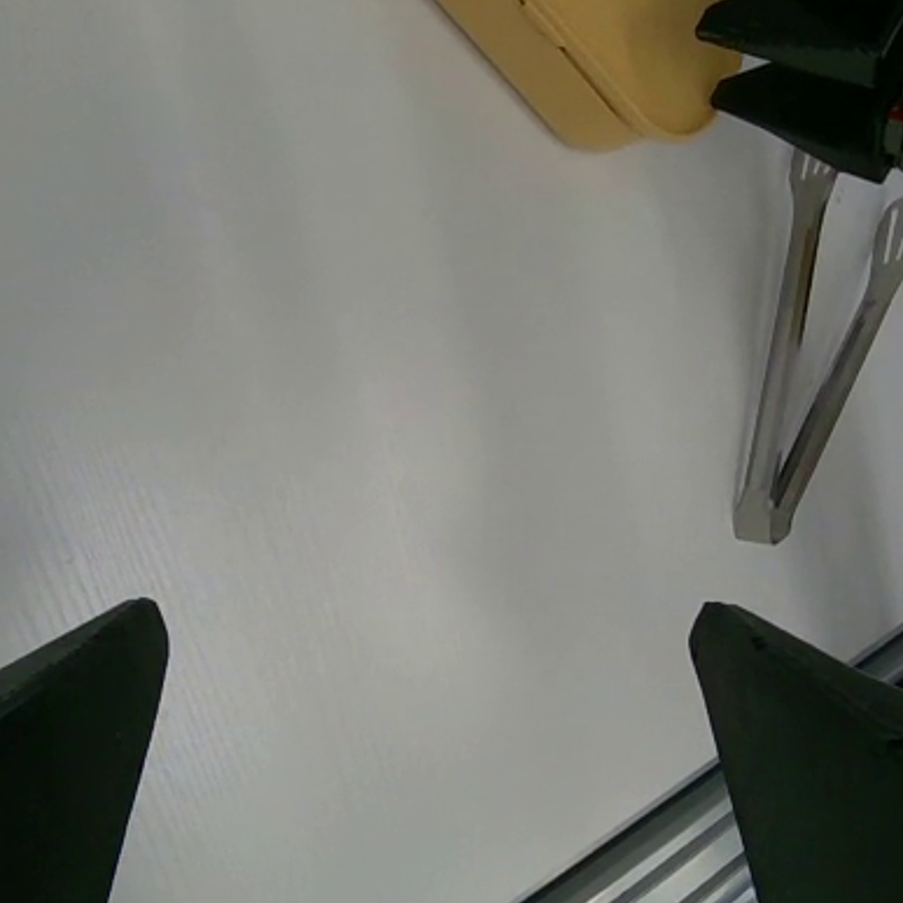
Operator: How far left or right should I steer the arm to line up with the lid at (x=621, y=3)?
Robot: 7.8 centimeters to the right
